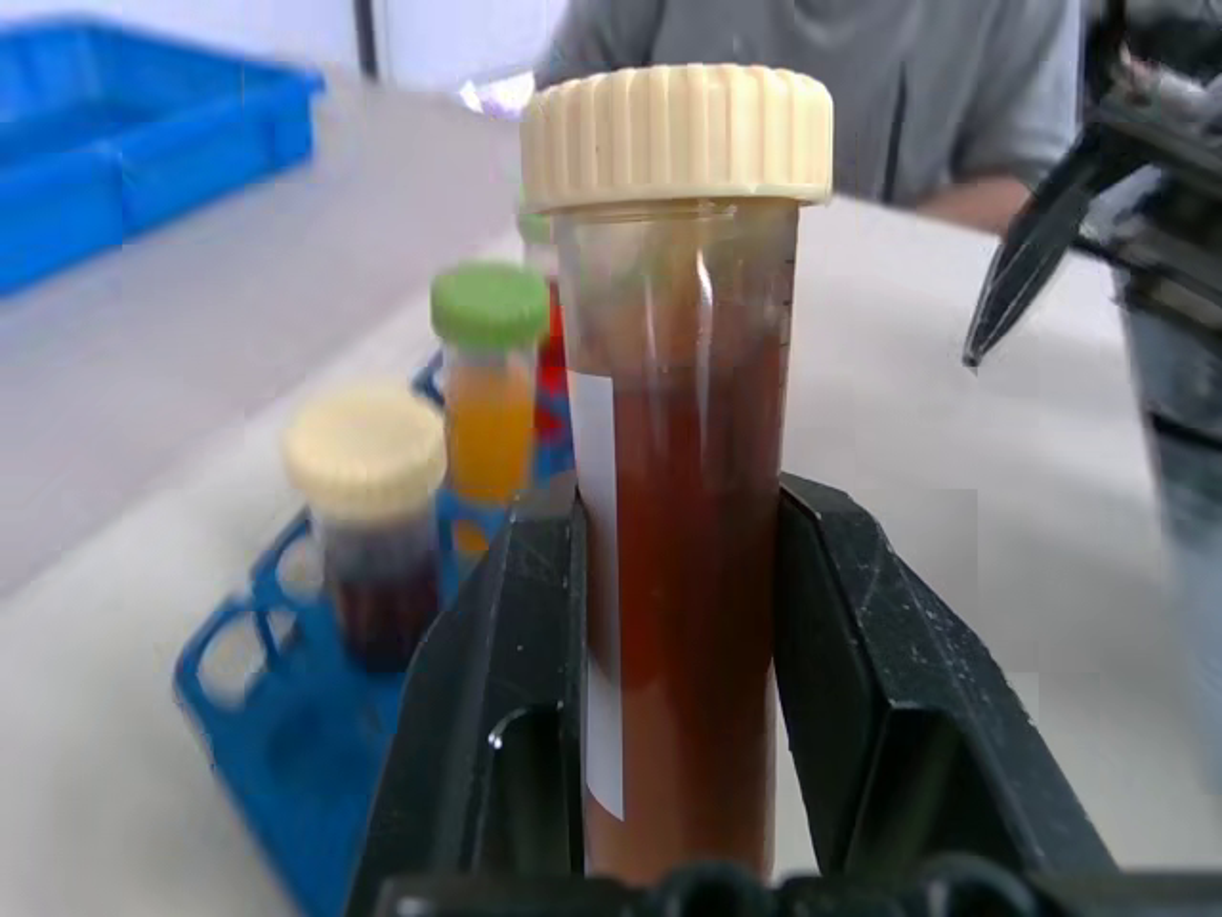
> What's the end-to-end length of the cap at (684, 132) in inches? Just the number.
1.2
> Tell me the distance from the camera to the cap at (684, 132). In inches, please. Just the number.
2.7
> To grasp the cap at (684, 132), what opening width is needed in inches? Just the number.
0.5
